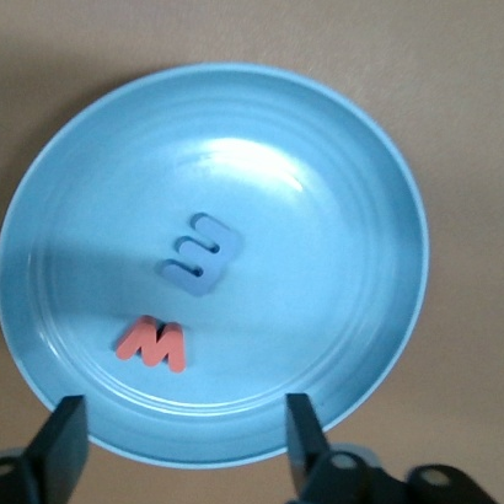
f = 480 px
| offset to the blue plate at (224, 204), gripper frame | 15mm to the right, 68mm up and 70mm forward |
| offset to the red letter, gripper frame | 25mm to the left, 2mm up and 71mm forward |
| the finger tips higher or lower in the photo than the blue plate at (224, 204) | lower |
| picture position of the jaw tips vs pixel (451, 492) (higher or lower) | higher |
